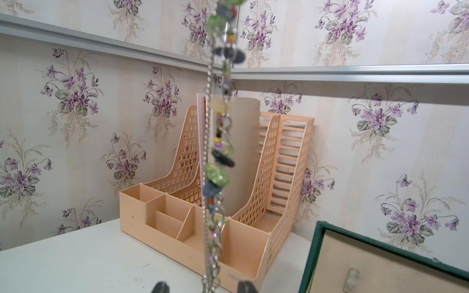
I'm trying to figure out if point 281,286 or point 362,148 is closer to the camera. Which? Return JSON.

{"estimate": "point 281,286"}

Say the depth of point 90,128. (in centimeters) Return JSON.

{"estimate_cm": 50.7}

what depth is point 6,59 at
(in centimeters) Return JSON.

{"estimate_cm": 37.6}

